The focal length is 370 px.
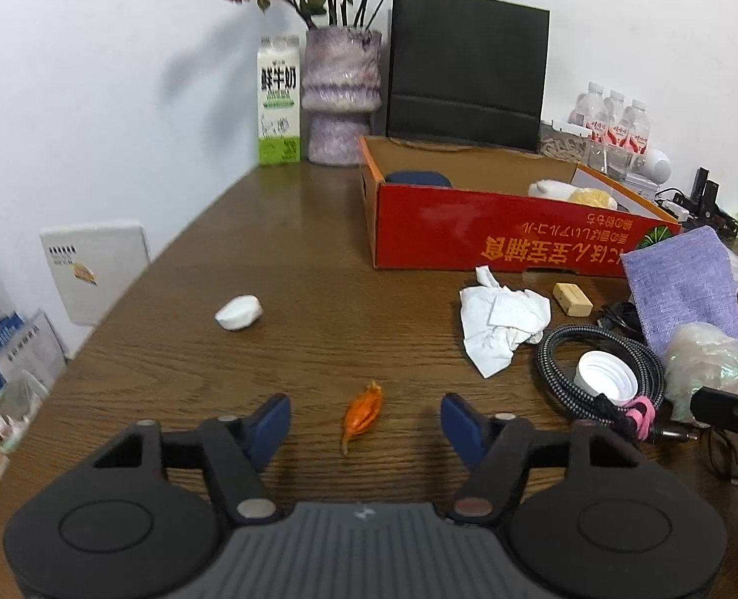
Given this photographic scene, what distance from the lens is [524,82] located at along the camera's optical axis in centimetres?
49.3

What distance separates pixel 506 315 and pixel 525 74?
497 millimetres

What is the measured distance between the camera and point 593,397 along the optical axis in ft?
0.539

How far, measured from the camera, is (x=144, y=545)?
0.135 feet

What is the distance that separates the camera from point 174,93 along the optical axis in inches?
23.92

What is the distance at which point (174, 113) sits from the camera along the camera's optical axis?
24.93 inches

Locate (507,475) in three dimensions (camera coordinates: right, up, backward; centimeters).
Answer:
(3.0, -3.8, -6.9)

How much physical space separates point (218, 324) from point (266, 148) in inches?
18.01

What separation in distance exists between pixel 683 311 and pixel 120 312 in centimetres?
42.3

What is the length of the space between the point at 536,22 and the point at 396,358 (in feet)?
1.945

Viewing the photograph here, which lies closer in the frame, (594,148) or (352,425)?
(352,425)

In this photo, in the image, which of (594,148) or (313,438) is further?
(594,148)

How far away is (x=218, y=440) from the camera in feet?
0.275

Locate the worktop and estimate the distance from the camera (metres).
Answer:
[295, 275], 0.284 metres

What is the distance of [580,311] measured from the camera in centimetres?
25.0

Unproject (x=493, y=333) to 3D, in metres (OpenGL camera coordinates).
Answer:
(0.074, -0.020, -0.210)

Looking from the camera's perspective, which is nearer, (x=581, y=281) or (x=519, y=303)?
(x=519, y=303)

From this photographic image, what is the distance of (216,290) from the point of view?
0.862ft
